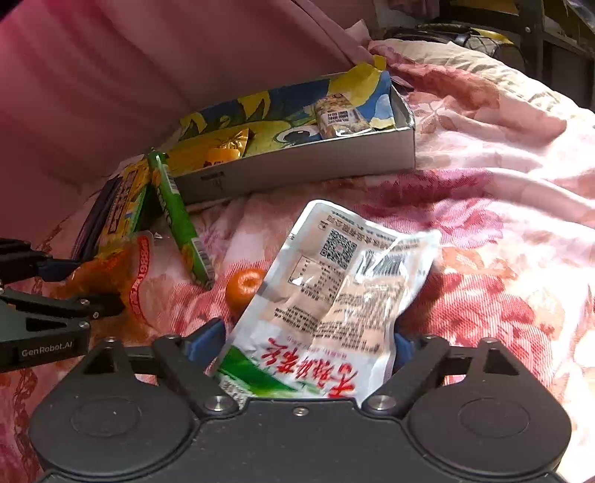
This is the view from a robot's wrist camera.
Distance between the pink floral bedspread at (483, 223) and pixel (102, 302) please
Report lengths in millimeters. Roughly 278 mm in a straight line.
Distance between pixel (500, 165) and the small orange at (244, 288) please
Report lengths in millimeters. Roughly 243 mm in a straight line.
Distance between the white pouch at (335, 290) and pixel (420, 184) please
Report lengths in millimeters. Roughly 123 mm in a straight line.
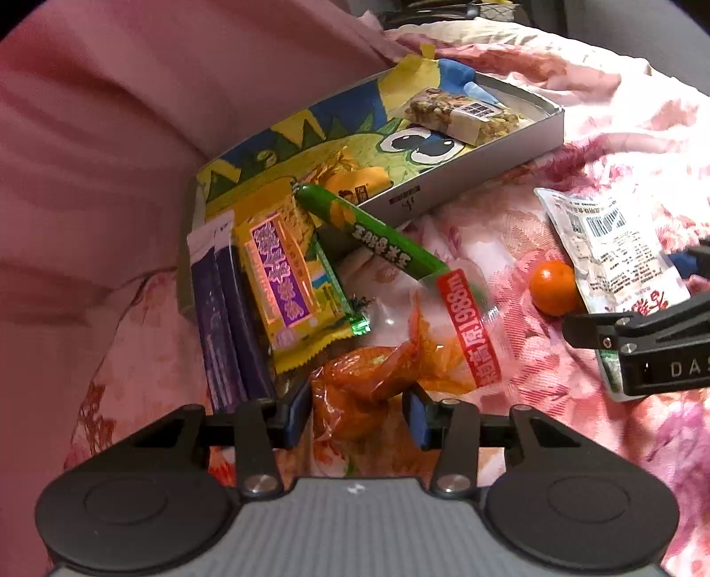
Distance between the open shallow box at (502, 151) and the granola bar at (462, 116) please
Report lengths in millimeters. Roughly 60 mm in a straight line.
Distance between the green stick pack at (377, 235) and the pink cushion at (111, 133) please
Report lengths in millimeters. Roughly 355 mm in a straight line.
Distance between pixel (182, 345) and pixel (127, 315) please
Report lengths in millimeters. Roughly 112 mm in a straight line.
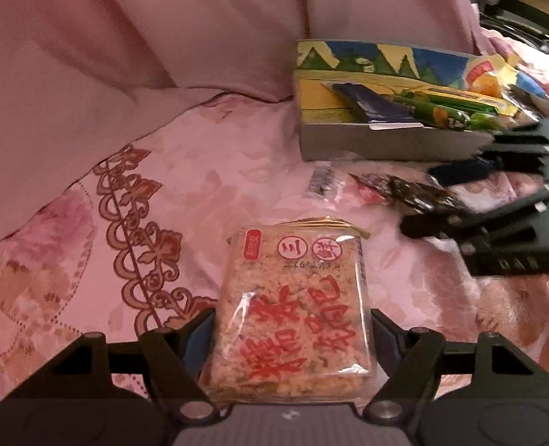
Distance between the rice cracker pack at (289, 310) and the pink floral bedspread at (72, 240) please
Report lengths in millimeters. Roughly 161 mm in a straight line.
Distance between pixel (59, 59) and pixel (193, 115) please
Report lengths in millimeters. Roughly 188 mm in a straight line.
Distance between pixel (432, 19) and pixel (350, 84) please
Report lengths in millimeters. Roughly 260 mm in a straight line.
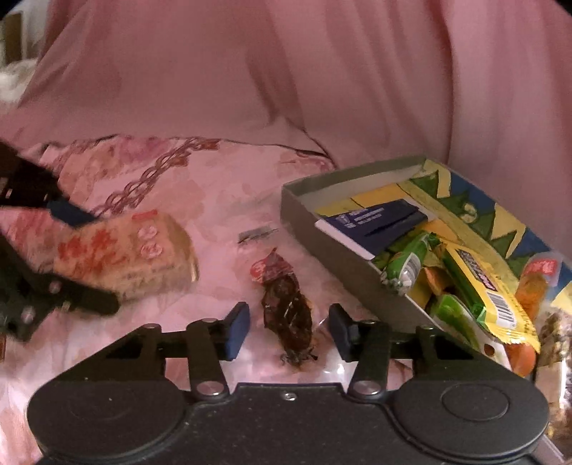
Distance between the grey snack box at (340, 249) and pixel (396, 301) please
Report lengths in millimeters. Roughly 49 mm in a straight line.
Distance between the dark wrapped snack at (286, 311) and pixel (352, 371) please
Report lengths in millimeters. Roughly 53 mm in a straight line.
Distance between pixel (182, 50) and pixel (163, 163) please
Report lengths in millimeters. Roughly 254 mm in a straight line.
